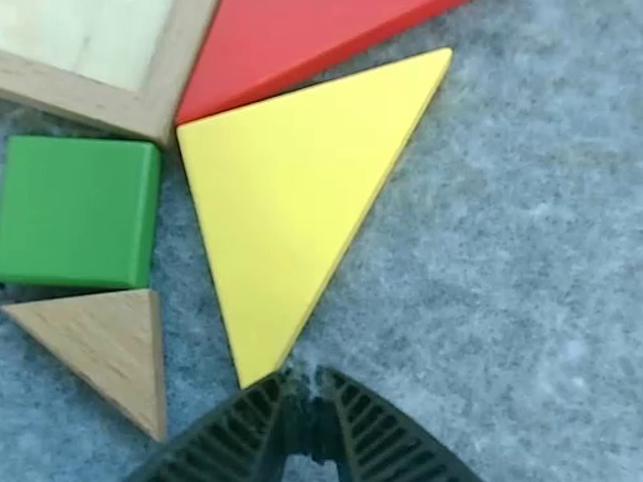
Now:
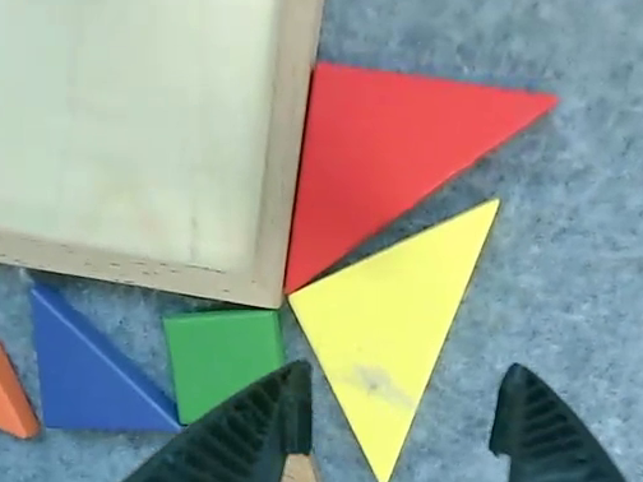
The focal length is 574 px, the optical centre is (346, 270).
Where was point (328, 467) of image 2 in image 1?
[180, 383]
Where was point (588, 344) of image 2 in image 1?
[546, 256]
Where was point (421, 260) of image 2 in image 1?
[352, 106]
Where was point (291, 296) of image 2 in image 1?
[181, 128]
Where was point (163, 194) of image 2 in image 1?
[58, 0]
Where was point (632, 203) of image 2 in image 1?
[604, 92]
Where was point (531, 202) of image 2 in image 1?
[489, 75]
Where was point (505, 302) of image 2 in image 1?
[447, 188]
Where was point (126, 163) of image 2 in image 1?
out of view
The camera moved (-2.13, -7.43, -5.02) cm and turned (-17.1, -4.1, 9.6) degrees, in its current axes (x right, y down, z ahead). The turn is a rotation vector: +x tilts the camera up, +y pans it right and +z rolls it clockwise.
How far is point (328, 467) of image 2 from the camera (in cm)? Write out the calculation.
Match in image 1: (180, 383)
Lens distortion: small
With the camera's turn undone = (180, 383) rotated by (17.1, 4.1, -9.6) degrees = (233, 232)
Disparity in y = 232 - 467 = -235 px
Pixels from centre = 232 - 270 = -38 px
Depth = (focal length × move down - pixels from centre × move ahead) / disparity = (574 × (-7.43) - (-38) × (-5.02)) / (-235) = (-4264.82 - 190.76) / (-235) = -4455.58 / (-235) = 19.0 cm
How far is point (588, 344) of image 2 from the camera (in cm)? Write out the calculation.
Match in image 1: (546, 256)
Lens distortion: small
With the camera's turn undone = (546, 256) rotated by (17.1, 4.1, -9.6) degrees = (587, 34)
Disparity in y = 34 - 344 = -310 px
Pixels from centre = 34 - 270 = -236 px
Depth = (focal length × move down - pixels from centre × move ahead) / disparity = (574 × (-7.43) - (-236) × (-5.02)) / (-310) = (-4264.82 - 1184.72) / (-310) = -5449.54 / (-310) = 17.6 cm
